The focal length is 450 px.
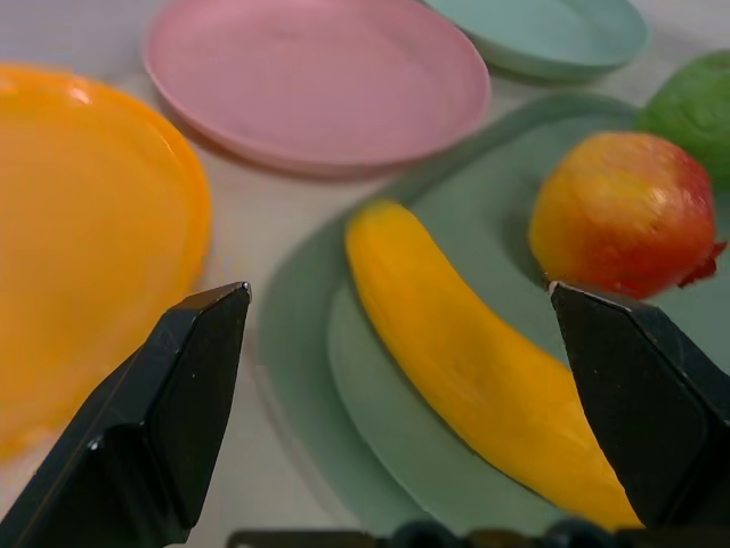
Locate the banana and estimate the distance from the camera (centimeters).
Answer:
[479,355], 14.2 centimeters

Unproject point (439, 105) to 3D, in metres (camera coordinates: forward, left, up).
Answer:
(0.265, -0.044, 0.099)

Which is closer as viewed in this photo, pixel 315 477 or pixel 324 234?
pixel 315 477

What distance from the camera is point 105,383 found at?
66 mm

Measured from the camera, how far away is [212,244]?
0.193 m

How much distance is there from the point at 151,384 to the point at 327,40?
0.947 feet

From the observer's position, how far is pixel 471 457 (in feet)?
0.494

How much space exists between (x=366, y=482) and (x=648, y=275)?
0.411 ft

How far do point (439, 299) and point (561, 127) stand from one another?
0.589 feet

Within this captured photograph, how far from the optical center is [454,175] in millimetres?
231

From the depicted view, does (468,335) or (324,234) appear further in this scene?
(324,234)

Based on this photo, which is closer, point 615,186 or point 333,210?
point 615,186

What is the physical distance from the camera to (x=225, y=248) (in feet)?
0.631

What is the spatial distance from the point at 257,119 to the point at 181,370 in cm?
19.7

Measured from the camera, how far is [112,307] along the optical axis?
16.5 cm

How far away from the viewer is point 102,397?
6.3 centimetres

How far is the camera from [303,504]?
0.137m

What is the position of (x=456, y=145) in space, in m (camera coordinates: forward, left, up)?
(0.246, -0.050, 0.070)
